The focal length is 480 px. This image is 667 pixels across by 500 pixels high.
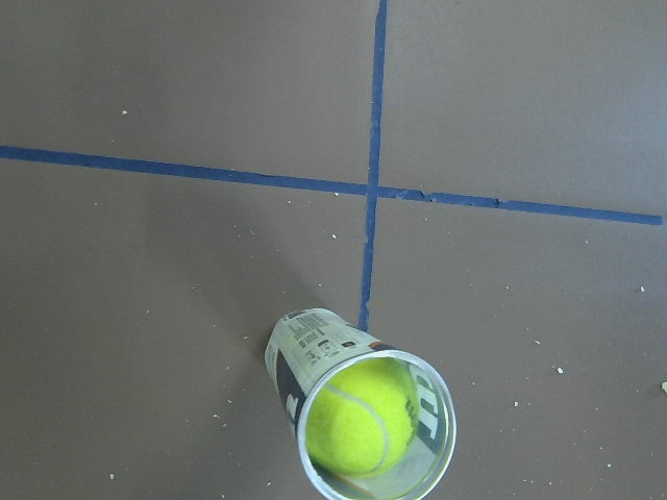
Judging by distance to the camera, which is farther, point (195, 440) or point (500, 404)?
point (500, 404)

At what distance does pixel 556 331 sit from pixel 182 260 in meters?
0.362

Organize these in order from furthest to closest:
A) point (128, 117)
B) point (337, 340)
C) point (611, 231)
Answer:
point (611, 231) → point (128, 117) → point (337, 340)

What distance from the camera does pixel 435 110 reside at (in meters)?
0.453

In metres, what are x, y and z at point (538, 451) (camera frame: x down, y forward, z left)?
(0.196, 0.477, -0.201)

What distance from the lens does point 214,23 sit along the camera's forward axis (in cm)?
40.9

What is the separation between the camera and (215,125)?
16.11 inches

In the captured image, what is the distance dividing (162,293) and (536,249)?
35.1 cm

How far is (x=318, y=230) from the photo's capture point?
0.429 meters

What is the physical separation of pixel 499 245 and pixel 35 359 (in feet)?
1.356

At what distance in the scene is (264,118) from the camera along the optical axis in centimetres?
41.8

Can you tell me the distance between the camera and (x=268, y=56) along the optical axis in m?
0.419

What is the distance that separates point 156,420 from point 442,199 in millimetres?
316

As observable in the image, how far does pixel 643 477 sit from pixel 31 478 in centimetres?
57.8

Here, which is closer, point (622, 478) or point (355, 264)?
point (355, 264)

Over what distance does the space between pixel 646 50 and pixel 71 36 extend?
552 millimetres

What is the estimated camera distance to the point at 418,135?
44.9cm

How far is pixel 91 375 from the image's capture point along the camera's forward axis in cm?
38.8

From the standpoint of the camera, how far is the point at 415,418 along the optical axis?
0.918 ft

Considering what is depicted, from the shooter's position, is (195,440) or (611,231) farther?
(611,231)

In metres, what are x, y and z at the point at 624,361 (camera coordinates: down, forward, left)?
(0.113, 0.499, -0.300)

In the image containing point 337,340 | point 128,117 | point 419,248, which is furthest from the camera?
point 419,248

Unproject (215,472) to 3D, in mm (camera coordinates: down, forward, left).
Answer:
(186, 409, 100)
